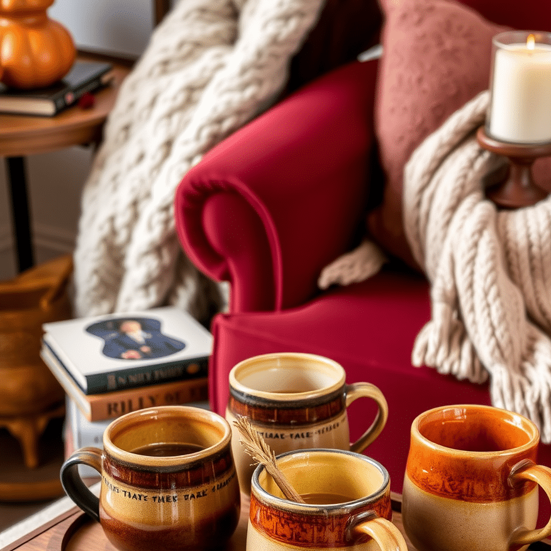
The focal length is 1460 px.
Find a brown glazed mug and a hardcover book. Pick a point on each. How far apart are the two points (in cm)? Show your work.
Brown glazed mug: at (162, 485), depth ≈ 113.0 cm
Hardcover book: at (130, 349), depth ≈ 169.9 cm
Offset in the image plane ≈ 15.9 cm
Depth offset = 169.9 - 113.0 = 56.9 cm
Distance = √(offset in the image plane² + depth offset²) = √(15.9² + 56.9²) = 59.1 cm
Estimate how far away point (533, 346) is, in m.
1.512
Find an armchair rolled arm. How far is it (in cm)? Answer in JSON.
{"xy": [282, 193], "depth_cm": 159.0}
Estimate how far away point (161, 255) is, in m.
1.814
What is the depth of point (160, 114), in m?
1.829
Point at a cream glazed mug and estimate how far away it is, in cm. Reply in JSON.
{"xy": [324, 538], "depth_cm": 107.6}
